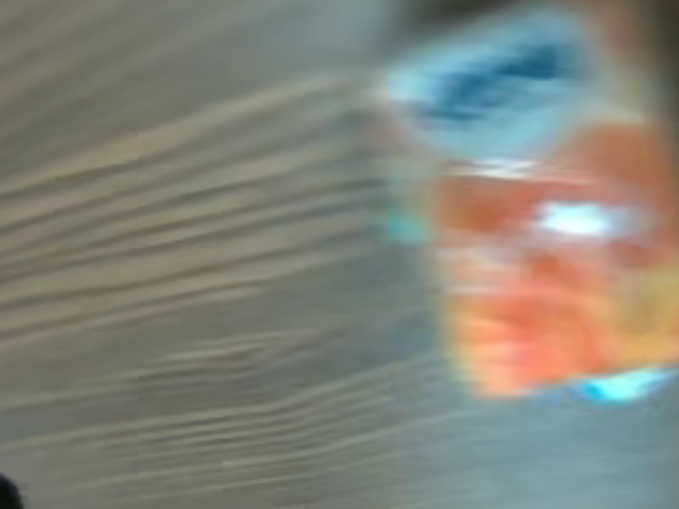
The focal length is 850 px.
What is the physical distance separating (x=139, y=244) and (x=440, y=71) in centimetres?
12.3

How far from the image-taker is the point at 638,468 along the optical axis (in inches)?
9.55

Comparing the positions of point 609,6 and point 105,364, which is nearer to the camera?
point 609,6

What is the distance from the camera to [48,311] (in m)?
0.268

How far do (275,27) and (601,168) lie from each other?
0.301ft

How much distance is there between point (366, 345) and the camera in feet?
0.802

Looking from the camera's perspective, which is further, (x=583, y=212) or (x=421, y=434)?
(x=421, y=434)

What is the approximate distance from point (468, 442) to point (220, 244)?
3.68 inches

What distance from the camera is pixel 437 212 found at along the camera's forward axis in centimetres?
16.3

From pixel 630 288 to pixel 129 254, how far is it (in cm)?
14.7

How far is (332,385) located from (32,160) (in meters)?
0.107

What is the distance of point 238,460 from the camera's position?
28.0cm

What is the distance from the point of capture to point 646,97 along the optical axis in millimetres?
146

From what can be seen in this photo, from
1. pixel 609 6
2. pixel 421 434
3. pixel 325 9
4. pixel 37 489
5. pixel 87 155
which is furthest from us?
pixel 37 489

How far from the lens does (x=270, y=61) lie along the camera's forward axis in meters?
0.209

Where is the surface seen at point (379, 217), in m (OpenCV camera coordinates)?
(0.011, -0.010, 0.223)

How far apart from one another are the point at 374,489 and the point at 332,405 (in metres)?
0.034

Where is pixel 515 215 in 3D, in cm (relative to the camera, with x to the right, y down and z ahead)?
(3.3, -0.7, 15.7)

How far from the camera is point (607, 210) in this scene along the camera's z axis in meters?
0.152

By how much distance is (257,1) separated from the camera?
20.2cm

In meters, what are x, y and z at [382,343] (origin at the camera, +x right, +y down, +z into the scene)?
(0.013, 0.025, 0.242)

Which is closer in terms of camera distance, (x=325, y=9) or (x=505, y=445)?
(x=325, y=9)

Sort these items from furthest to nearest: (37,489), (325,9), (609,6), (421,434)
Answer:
(37,489)
(421,434)
(325,9)
(609,6)
